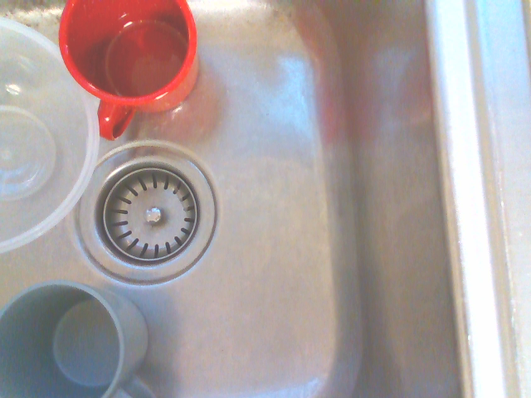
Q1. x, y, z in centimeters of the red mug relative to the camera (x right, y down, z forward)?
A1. [-10.7, -11.2, 39.8]

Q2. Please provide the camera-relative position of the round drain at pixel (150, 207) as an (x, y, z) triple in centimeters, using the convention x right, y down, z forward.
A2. [-9.2, 1.1, 40.2]

